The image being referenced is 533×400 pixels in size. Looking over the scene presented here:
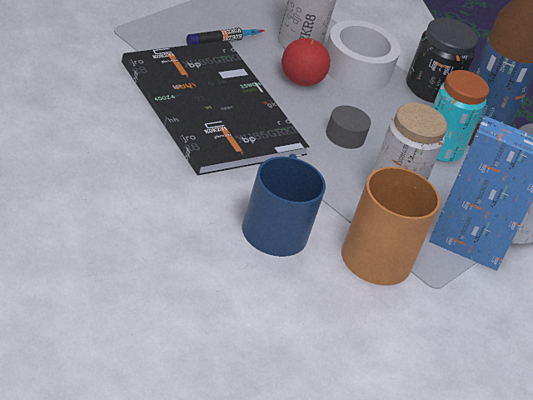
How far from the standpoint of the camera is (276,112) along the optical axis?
1.553 metres

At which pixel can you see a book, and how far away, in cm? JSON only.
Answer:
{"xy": [213, 106], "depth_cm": 153.2}

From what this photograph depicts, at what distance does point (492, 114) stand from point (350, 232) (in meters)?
0.331

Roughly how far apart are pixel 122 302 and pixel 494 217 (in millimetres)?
455

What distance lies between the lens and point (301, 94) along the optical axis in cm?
162.0

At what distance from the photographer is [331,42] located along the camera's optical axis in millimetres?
1651

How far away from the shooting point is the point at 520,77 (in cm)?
154.0

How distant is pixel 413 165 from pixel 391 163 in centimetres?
2.8

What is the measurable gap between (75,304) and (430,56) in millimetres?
656

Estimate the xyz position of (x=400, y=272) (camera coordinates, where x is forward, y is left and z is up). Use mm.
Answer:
(1366, -156, -84)

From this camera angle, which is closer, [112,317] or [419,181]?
[112,317]

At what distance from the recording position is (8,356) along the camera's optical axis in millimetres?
1178

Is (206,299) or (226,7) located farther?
(226,7)

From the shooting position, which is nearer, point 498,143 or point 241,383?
point 241,383

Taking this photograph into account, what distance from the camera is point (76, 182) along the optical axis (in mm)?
1389

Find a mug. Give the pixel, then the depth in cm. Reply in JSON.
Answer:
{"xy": [386, 233], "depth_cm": 132.2}

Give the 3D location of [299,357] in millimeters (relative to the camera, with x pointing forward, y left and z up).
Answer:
(1265, -36, -170)

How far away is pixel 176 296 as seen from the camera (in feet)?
4.234

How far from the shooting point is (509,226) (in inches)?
54.86
